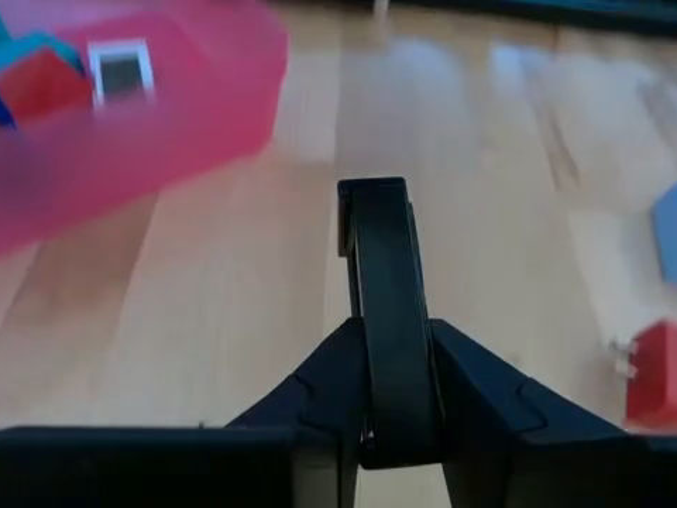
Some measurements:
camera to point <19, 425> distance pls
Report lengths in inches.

around 7.3 inches

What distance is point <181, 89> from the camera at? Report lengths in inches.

around 8.2 inches

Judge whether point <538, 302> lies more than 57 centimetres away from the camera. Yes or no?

no

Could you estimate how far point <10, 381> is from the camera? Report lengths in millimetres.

around 189 millimetres

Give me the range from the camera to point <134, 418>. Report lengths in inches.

around 7.3 inches

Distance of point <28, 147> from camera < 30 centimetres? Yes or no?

yes

